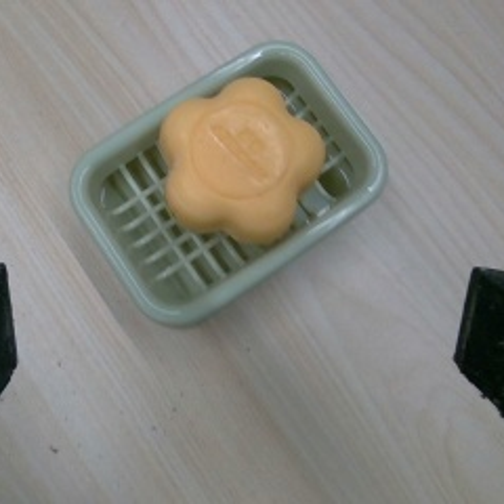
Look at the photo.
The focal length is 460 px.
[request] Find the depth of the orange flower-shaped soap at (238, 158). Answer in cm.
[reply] ~17.0cm
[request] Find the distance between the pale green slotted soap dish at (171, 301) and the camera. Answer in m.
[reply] ~0.200m
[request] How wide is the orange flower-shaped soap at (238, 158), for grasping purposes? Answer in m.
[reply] ~0.063m
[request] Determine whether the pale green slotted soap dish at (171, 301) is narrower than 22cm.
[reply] yes
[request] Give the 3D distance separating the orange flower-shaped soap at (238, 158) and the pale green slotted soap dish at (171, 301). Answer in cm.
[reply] ~6.9cm
